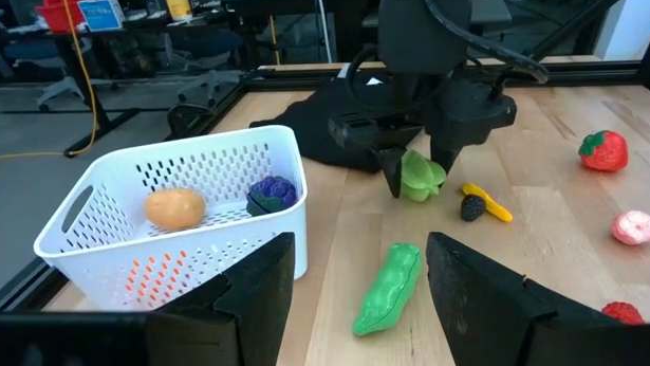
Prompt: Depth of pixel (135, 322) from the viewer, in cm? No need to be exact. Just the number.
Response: 3

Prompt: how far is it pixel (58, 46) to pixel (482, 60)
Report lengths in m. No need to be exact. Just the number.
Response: 2.83

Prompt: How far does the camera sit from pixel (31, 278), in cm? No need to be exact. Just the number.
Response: 31

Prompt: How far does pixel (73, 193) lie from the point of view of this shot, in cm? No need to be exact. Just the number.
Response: 29

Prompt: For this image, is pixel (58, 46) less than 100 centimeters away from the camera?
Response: No

